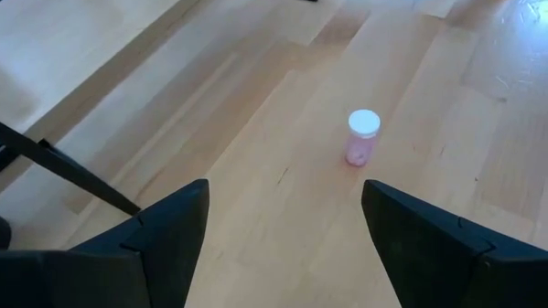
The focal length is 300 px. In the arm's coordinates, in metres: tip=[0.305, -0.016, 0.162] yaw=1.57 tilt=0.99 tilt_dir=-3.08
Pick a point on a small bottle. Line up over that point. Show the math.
Small bottle: at (363, 120)
Spot straight below the gripper: (290, 291)
Error right in the image ≈ 0.072 m
Error up in the image ≈ 0.121 m
Image right, in the arm's axes = (cos(yaw), sin(yaw)) = (cos(1.57), sin(1.57)) = (0.001, 1.000)
Image up, in the arm's axes = (-sin(yaw), cos(yaw)) = (-1.000, 0.001)
Move = error right × image right + error up × image up = 0.072 × (0.001, 1.000) + 0.121 × (-1.000, 0.001) = (-0.121, 0.072) m
Goal = tip + move = (0.305, -0.016) + (-0.121, 0.072) = (0.184, 0.056) m
Length of the move = √((-0.121)² + 0.072²) = 0.141 m
Already lined up (within 0.02 m)? 0.141 ≥ 0.02, so no
